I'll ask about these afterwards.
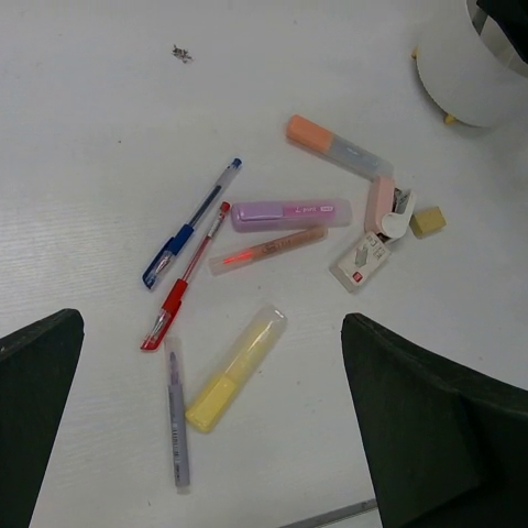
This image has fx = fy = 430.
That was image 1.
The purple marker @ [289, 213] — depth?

39.2 cm

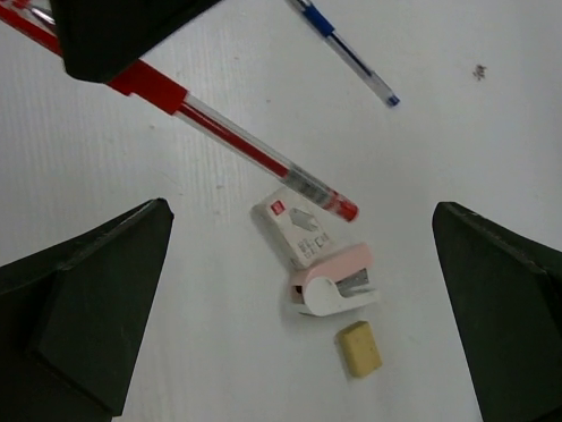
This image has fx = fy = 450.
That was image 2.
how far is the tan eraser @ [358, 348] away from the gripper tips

20.7 cm

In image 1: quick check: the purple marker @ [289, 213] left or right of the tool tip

right

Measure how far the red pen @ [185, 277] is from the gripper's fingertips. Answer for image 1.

21.9 cm

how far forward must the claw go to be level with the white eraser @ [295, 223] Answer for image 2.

8.1 cm

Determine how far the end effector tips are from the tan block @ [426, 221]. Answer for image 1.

35.2 cm

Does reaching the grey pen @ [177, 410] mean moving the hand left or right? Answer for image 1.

left

